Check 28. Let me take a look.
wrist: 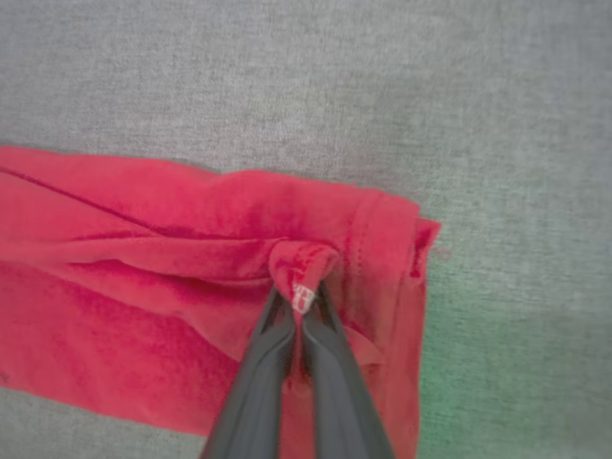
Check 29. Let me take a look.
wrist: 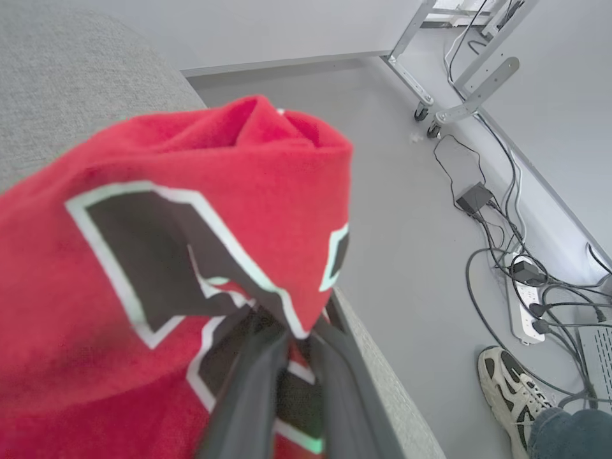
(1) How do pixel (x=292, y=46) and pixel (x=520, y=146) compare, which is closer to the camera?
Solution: pixel (x=292, y=46)
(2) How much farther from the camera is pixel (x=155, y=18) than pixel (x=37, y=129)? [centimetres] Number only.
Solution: 27.4
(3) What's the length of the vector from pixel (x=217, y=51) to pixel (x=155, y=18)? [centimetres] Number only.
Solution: 14.3
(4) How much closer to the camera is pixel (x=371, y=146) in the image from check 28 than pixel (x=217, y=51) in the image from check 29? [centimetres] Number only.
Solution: 46.7
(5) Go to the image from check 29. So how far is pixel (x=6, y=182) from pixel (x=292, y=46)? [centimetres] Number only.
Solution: 68.8
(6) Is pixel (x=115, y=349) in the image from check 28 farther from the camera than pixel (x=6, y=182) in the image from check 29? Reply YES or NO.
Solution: NO
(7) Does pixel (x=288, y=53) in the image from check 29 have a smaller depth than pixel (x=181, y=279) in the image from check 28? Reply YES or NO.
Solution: NO
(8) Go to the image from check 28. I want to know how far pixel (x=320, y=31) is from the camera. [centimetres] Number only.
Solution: 12.8
